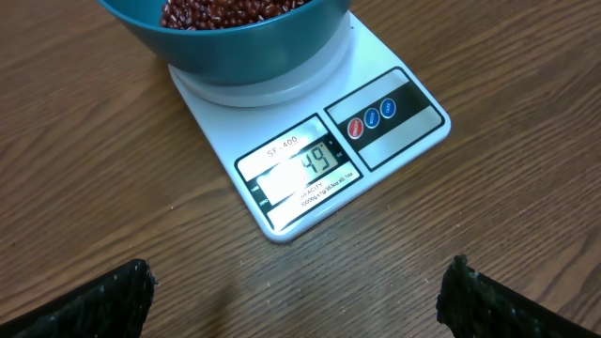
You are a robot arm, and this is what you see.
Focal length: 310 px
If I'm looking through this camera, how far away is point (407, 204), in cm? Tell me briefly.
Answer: Relative to the camera, point (407, 204) sits at a depth of 20.8 centimetres.
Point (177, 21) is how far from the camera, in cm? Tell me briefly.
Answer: From where the picture was taken, point (177, 21) is about 21.5 centimetres away.
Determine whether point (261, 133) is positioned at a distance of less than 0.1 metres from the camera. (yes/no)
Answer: no
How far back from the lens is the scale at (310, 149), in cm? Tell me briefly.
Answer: From the viewpoint of this photo, the scale at (310, 149) is 20.7 centimetres away.
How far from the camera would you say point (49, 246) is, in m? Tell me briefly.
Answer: Point (49, 246) lies at roughly 0.210 metres from the camera.
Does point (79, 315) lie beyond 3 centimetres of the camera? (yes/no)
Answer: yes
